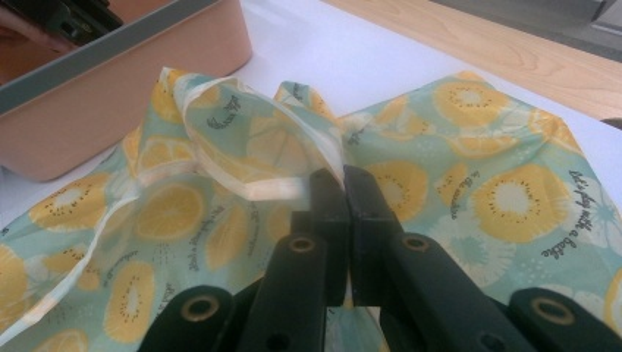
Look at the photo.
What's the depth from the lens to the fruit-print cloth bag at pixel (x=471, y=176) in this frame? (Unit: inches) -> 7.4 in
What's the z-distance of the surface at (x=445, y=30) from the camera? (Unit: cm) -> 34.1 cm
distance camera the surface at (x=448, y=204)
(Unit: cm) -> 18.9 cm
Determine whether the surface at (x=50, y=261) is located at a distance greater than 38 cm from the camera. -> No
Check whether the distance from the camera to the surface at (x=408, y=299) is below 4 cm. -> No
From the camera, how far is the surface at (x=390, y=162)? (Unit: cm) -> 20.7 cm
